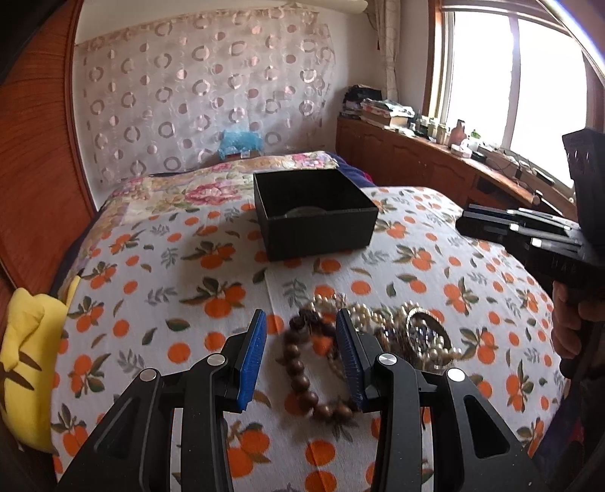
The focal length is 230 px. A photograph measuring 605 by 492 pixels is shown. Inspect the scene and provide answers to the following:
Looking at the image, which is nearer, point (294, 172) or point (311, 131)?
point (294, 172)

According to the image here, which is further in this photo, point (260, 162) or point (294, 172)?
point (260, 162)

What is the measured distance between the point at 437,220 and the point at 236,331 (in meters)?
0.364

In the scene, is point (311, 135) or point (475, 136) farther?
point (311, 135)

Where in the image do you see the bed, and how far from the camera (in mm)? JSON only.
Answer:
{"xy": [151, 265], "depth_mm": 241}

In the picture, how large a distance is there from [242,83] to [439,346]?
213.5 centimetres

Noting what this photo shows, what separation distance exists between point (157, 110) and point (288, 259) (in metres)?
1.981

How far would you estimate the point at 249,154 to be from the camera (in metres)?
1.741

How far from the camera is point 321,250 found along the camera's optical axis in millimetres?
266

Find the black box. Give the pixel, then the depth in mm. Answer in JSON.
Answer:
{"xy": [321, 235], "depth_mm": 249}

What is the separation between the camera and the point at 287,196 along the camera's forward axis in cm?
33.3

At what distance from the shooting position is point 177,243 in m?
0.274

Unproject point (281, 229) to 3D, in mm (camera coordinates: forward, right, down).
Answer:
(230, -21, -28)

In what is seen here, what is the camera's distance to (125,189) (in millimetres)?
988

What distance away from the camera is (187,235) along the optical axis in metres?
0.288

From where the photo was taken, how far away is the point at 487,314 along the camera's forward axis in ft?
0.678

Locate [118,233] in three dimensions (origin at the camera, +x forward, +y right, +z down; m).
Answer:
(0.286, -0.294, -0.039)

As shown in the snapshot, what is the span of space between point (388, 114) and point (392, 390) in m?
1.879

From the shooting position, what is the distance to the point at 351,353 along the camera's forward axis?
85 millimetres
